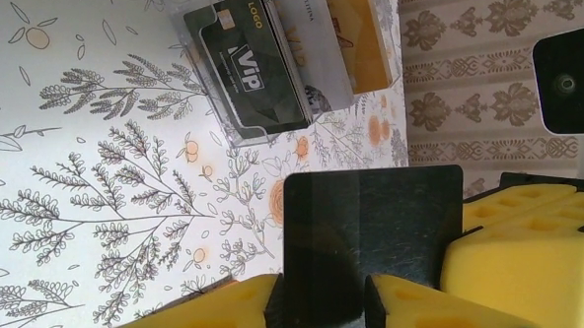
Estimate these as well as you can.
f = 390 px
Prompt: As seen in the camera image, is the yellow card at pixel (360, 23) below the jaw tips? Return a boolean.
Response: False.

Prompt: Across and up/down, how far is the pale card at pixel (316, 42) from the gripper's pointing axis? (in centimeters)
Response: In gripper coordinates, pointing the fingers straight at the pale card at pixel (316, 42) calls for a shift of 0.4 centimeters to the left and 2.7 centimeters up.

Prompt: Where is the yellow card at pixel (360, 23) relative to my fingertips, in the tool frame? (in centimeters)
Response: It's 2.5 centimeters to the right, 3.7 centimeters up and 19.8 centimeters forward in the gripper's frame.

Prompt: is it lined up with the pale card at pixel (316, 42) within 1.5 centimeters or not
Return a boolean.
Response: False

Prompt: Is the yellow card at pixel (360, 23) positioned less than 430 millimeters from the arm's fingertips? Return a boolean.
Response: True

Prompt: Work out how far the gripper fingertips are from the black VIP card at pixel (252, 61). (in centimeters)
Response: Close to 18.2 centimeters.

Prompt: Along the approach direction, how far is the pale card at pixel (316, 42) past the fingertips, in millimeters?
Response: That'd be 184 millimeters.

